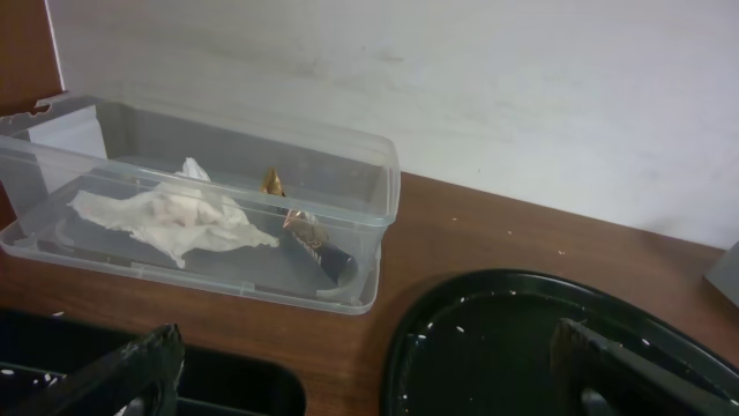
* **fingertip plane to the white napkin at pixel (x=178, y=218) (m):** 0.21
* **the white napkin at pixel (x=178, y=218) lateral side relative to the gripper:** left
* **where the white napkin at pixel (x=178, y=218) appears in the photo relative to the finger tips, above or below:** above
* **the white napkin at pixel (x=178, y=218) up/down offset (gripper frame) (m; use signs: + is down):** 0.07
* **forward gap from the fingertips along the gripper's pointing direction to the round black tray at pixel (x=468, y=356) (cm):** 16
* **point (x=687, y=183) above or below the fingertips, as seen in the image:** above
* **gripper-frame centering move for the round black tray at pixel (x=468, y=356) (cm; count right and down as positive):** [8, 18]
